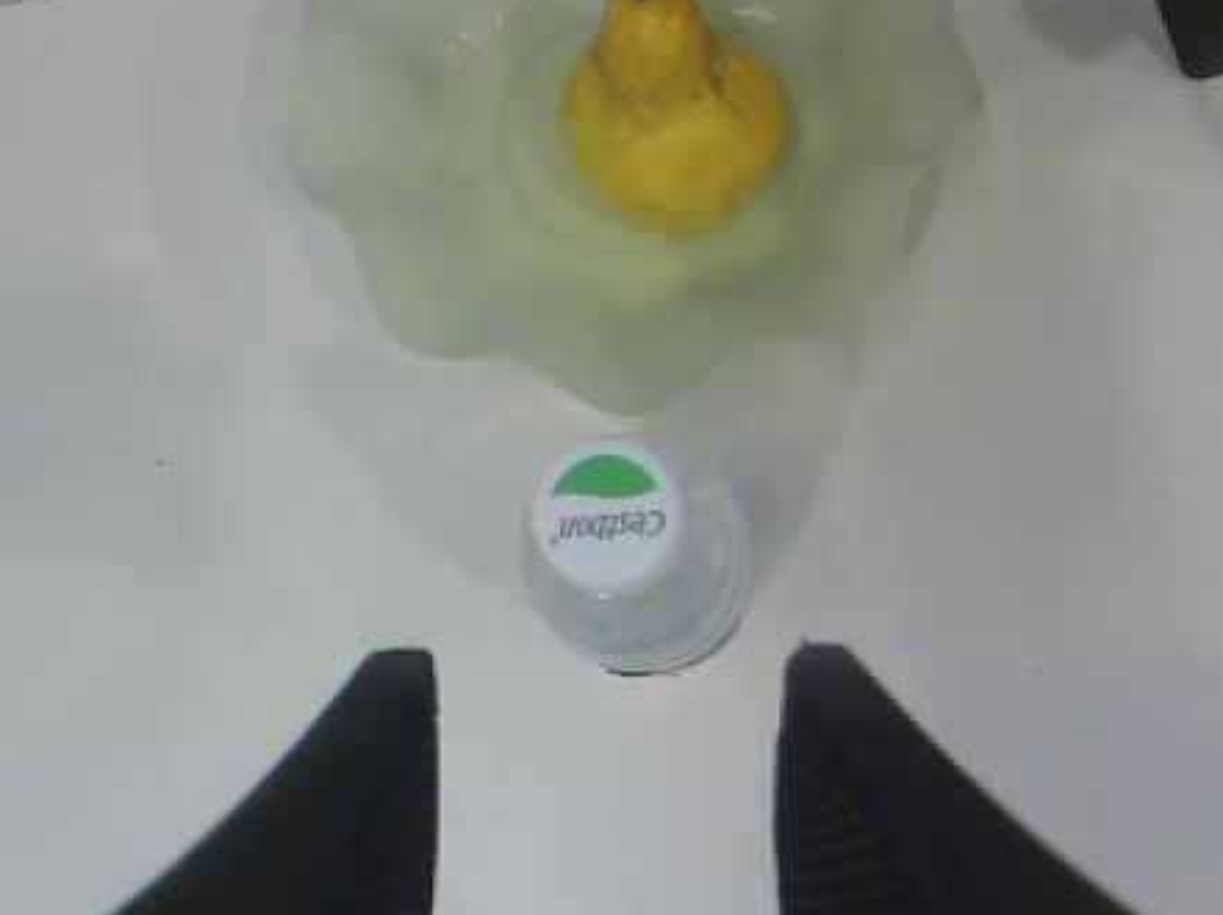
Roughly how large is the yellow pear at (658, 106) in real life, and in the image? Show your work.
Physical size ≈ 7.0 cm
Edges: (594, 40), (744, 196)
Apparent size = √((744 − 594)² + (196 − 40)²) = 216 px
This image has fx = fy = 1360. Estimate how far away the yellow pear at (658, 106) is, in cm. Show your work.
Distance = focal length × physical size / apparent size = 1360 × 7.0 / 216 = 44.1 cm
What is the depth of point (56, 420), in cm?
48.6
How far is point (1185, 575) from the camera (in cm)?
43.4
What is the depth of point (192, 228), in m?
0.497
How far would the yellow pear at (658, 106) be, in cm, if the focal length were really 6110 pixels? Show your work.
Distance = focal length × physical size / apparent size = 6110 × 7.0 / 216 = 198.0 cm
